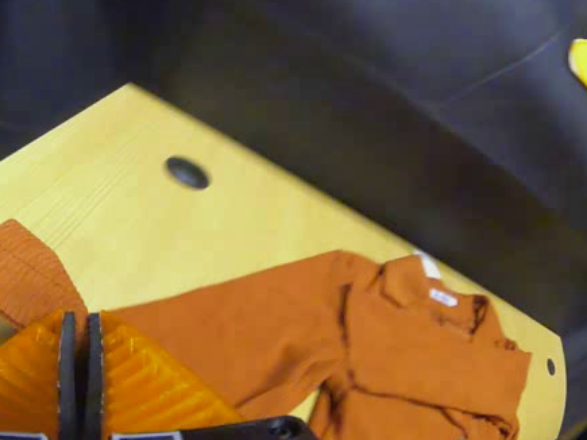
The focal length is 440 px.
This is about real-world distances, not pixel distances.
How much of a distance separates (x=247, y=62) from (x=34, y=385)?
475mm

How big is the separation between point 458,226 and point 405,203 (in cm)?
10.2

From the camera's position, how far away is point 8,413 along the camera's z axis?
0.074 metres

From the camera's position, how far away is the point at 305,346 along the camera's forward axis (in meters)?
0.348

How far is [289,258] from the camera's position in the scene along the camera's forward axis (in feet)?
1.420

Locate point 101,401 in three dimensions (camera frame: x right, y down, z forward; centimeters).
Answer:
(-3.9, 5.1, 8.8)

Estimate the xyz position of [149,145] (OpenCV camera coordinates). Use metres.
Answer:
(-0.157, -0.093, 0.444)

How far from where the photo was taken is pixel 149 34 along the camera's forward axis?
0.464 m

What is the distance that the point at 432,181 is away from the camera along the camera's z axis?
0.570m

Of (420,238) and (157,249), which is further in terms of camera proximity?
(420,238)

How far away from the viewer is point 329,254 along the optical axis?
0.463 meters

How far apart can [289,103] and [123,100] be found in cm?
20.9

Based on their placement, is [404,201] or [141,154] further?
[404,201]

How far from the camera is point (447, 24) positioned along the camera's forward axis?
1.469 ft

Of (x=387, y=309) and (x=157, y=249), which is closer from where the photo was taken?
(x=157, y=249)

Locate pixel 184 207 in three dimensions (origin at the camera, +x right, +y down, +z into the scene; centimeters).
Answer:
(-10.3, -1.4, 39.7)

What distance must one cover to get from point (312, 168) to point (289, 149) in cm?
4.3

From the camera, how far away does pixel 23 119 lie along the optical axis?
0.515 meters

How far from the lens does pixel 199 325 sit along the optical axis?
300 mm

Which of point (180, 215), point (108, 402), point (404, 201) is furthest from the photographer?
point (404, 201)

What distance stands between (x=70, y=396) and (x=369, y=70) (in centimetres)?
48.0

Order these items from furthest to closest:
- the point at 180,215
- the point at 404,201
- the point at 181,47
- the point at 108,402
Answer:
1. the point at 404,201
2. the point at 181,47
3. the point at 180,215
4. the point at 108,402

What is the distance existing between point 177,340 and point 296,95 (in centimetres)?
35.6
